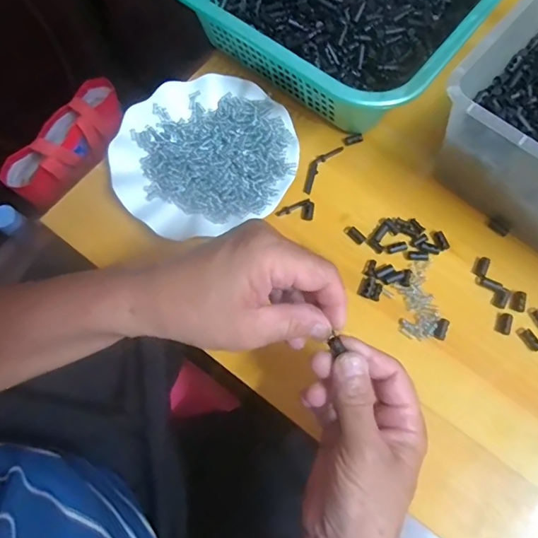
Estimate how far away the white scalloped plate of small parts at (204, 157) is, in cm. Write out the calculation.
Endpoints: (107, 157), (299, 157)
Physical size ≈ 19.6 cm
Size in pixels = 299 − 107 = 192 px
Focal length ≈ 460 px
Depth = focal length × physical size ÷ size in pixels = 460 × 19.6 ÷ 192 = 47.0 cm
